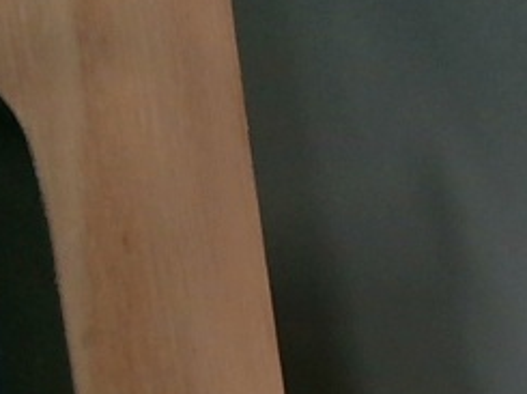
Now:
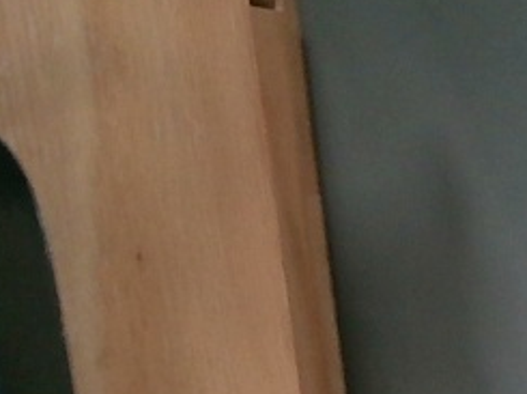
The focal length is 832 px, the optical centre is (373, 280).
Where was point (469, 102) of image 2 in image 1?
[279, 148]
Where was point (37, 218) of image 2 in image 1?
on the gripper
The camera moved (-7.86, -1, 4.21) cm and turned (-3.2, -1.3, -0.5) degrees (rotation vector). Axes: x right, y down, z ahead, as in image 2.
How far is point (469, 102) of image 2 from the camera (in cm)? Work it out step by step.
Same point in image 1: (279, 148)
Lens distortion: small
With the camera's turn undone = (279, 148) rotated by (3.2, 1.3, 0.5) degrees = (299, 100)
Shift in x = 299 - 469 = -170 px
Pixels from centre = 299 - 373 = -74 px
Depth = (focal length * move right - pixels from centre * move ahead) / shift = (832 * (-7.86) - (-74) * 4.21) / (-170) = (-6539.52 - (-311.54)) / (-170) = -6227.98 / (-170) = 36.6 cm
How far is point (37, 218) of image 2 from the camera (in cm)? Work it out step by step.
Same point in image 1: it moves with the camera, so can't triangulate
Depth ~ 10.3 cm
